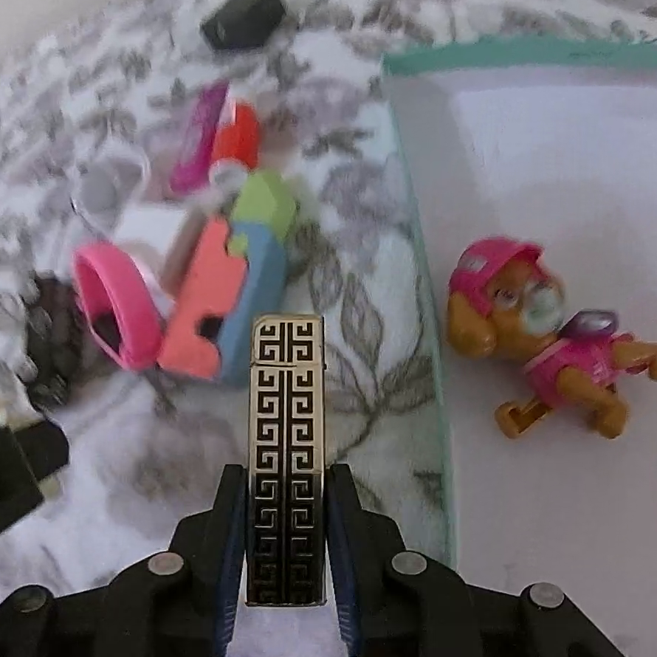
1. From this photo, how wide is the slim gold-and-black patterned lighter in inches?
0.8 inches.
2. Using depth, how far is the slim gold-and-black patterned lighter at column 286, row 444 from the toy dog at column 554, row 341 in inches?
3.6 inches.
